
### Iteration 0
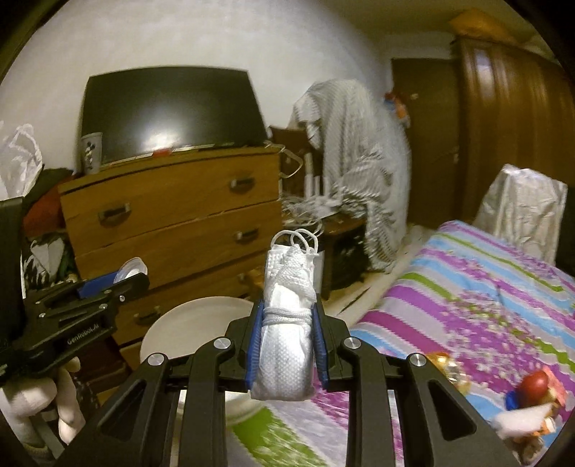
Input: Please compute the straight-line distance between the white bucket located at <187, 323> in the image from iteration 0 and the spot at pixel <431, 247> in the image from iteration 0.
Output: 80 cm.

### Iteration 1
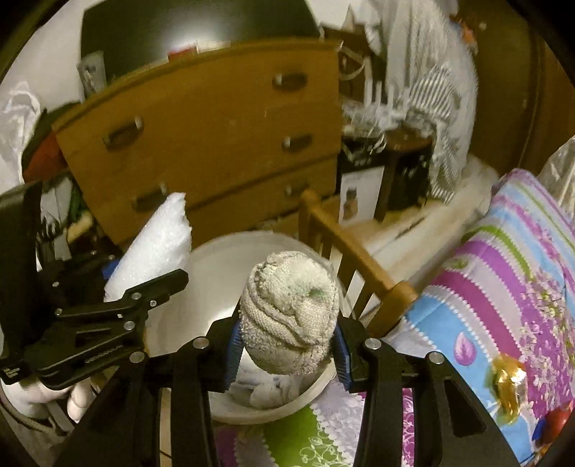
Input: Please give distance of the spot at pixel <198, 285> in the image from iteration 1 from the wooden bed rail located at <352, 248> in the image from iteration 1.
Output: 24 cm.
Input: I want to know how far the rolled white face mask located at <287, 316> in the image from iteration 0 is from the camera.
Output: 10 cm.
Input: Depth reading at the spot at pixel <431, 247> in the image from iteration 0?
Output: 69 cm.
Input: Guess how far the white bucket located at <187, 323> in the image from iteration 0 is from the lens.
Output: 40 cm.
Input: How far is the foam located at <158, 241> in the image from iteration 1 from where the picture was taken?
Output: 15 cm.
